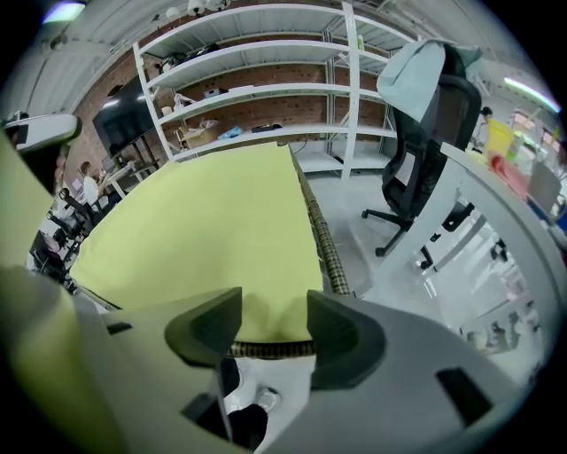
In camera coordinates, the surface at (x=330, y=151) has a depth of 174.4 centimeters.
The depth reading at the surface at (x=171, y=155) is 112.6 centimeters.
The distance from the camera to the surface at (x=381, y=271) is 67.8 centimeters.
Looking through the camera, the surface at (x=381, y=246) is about 80.5 centimeters away.
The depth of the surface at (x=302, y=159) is 161.4 centimeters.
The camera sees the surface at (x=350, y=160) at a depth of 133.5 centimeters.
